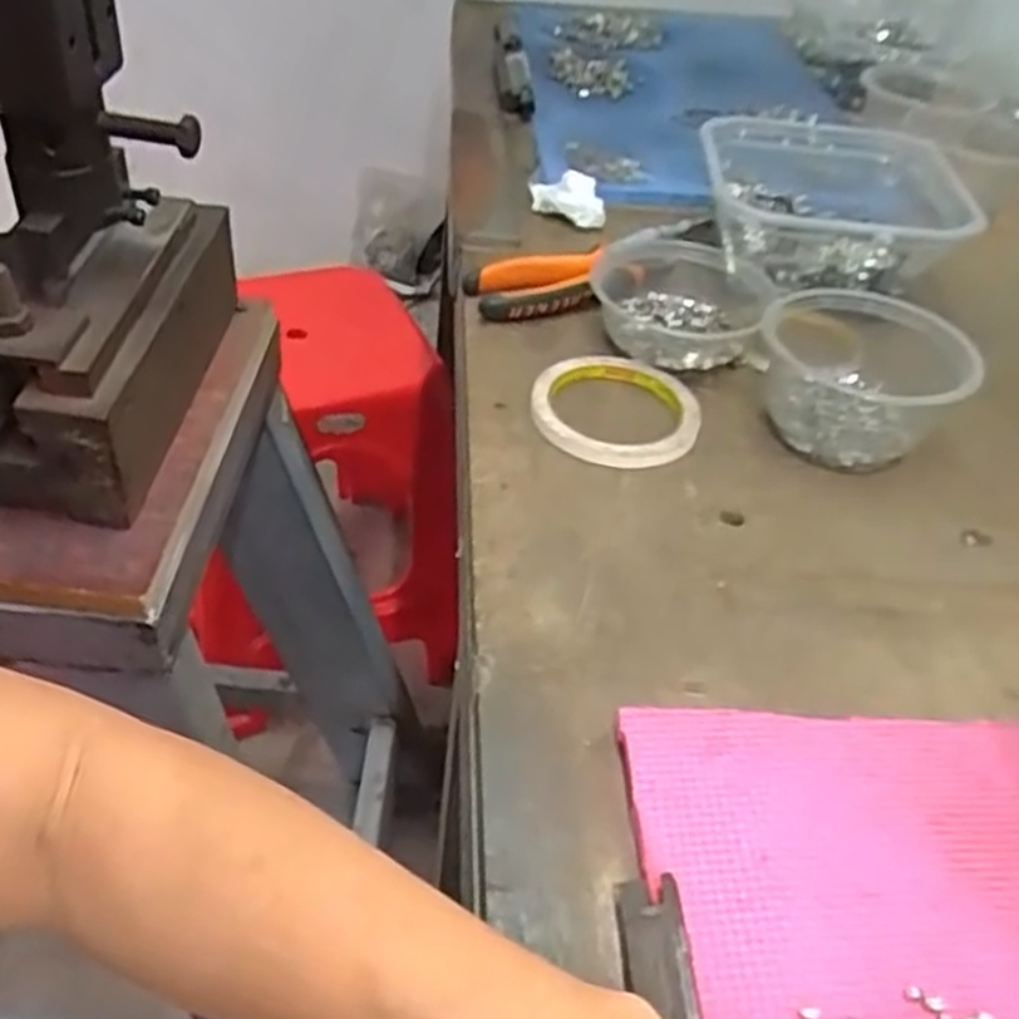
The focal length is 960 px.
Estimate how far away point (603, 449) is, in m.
0.564
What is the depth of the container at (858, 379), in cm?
55.7
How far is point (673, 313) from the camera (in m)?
0.612
